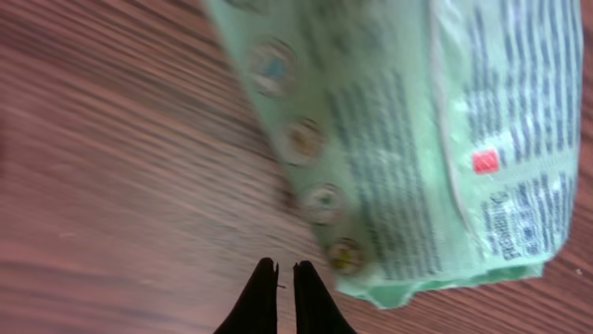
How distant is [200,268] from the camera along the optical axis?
0.13 meters

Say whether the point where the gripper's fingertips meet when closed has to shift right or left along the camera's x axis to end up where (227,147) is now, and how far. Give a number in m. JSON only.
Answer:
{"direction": "left", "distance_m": 0.022}

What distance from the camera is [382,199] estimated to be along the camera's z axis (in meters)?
0.08

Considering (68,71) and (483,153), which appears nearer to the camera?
(483,153)

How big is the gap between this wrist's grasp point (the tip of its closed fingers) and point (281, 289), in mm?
39

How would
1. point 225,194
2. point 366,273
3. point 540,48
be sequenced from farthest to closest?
point 225,194
point 366,273
point 540,48

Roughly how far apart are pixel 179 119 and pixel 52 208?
0.07 m

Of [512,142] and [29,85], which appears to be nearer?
[512,142]

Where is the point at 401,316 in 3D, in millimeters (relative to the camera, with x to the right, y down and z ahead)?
(48, 67, 133)

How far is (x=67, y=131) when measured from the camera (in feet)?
0.34

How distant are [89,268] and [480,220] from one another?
0.497 ft

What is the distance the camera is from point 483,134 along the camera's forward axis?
7.1 centimetres

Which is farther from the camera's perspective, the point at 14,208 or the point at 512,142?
the point at 14,208

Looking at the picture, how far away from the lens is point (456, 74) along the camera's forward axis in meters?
0.07

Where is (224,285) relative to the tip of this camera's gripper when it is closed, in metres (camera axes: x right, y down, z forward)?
(-0.030, 0.017, 0.035)

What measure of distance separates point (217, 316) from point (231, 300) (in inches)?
0.54

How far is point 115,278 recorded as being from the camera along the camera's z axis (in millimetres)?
132

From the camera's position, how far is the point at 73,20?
0.287 feet

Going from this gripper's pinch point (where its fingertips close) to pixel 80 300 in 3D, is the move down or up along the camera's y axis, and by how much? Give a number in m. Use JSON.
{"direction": "down", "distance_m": 0.028}

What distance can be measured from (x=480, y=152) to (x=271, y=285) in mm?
63

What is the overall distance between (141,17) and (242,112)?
0.129 feet

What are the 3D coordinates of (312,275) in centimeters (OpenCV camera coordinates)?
(0.5, 2.9, 8.0)

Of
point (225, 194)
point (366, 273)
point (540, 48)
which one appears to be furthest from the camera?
point (225, 194)

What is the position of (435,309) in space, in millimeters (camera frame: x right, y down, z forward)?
(61, 62, 130)

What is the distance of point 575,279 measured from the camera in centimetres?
11.8

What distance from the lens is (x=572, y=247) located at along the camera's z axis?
0.11 metres

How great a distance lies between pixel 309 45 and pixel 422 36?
24 mm
